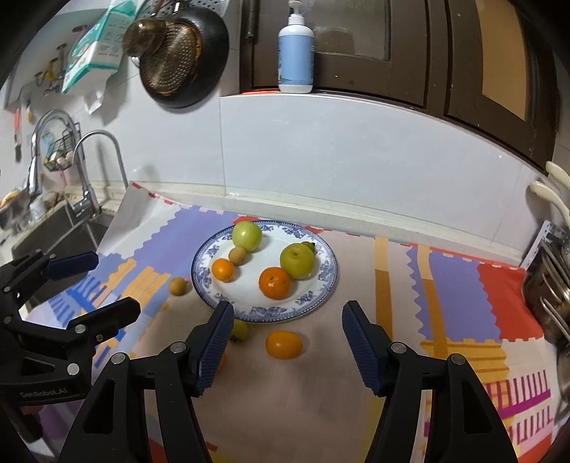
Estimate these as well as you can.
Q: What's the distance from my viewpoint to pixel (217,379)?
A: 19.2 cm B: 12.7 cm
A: A
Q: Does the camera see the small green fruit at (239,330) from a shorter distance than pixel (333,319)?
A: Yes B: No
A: A
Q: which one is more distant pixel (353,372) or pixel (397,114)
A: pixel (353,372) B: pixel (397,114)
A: B
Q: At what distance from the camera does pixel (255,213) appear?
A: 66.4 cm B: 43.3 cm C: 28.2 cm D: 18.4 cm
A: B
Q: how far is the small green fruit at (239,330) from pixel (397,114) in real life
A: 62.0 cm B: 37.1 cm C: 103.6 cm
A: B
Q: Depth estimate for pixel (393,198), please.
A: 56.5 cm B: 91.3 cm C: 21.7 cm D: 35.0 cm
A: D
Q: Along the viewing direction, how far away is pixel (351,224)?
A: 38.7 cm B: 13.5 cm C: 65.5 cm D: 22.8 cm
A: A
